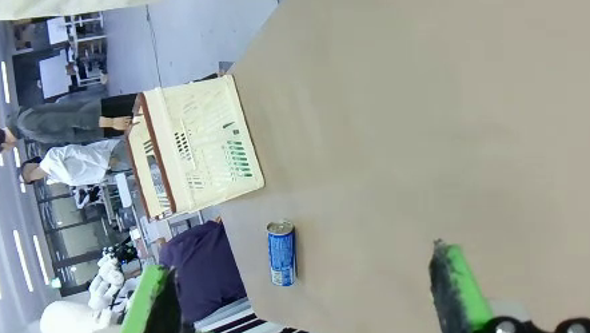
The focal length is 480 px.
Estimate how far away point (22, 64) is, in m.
6.449
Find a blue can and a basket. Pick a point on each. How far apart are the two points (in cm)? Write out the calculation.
Blue can: at (282, 233), depth ≈ 90.7 cm
Basket: at (194, 155), depth ≈ 95.4 cm
Offset in the image plane ≈ 23.3 cm
Depth offset = 95.4 − 90.7 = 4.7 cm
Straight-line distance = √(offset in the image plane² + depth offset²) = √(23.3² + 4.7²) = 23.8 cm
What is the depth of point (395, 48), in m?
0.570
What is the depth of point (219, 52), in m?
3.720
